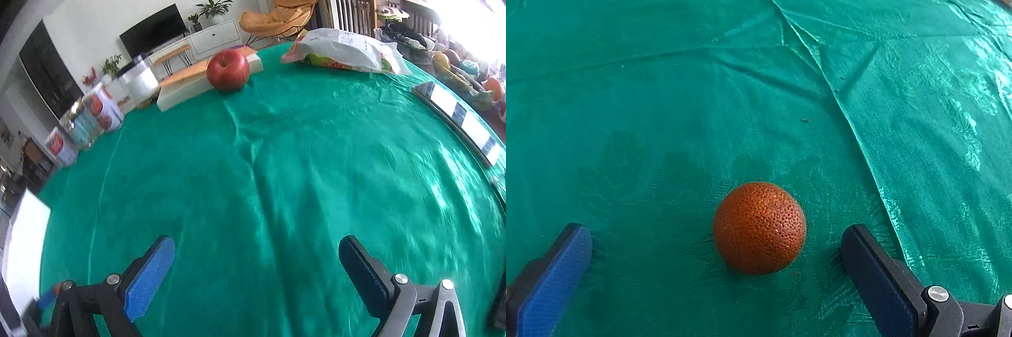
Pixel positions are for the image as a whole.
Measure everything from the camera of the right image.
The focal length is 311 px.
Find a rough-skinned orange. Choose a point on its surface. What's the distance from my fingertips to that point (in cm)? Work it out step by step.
Where the fingertips would meet: at (713, 220), depth ≈ 13.1 cm
Rough-skinned orange: at (759, 227), depth ≈ 8.9 cm
Ahead = object depth - fingertip depth = 8.9 - 13.1 = -4.2 cm
Right of the fingertips ≈ 1.4 cm
Down from the fingertips ≈ -0.9 cm
Distance = √(ahead² + right² + down²) = √((-4.2)² + 1.4² + (-0.9)²) = 4.5 cm
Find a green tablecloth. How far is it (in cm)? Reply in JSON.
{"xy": [666, 70], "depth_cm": 17.0}
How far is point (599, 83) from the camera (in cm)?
16.5
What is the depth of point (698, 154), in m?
0.136
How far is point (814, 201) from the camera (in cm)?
12.1
